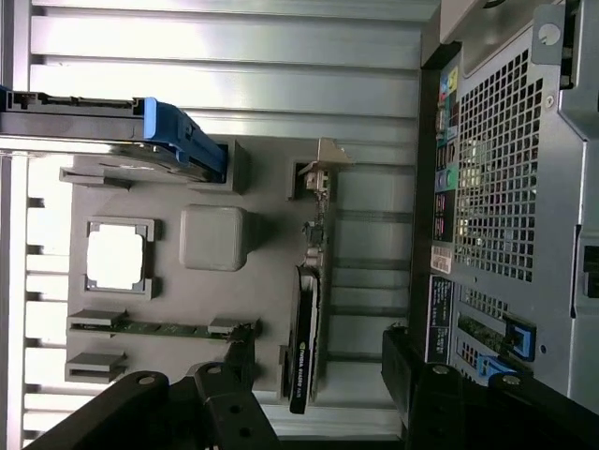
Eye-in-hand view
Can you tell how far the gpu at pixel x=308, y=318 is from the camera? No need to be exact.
Estimated at 23 cm.

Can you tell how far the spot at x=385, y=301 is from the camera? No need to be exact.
Estimated at 31 cm.

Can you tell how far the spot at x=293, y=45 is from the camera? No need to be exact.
Estimated at 30 cm.

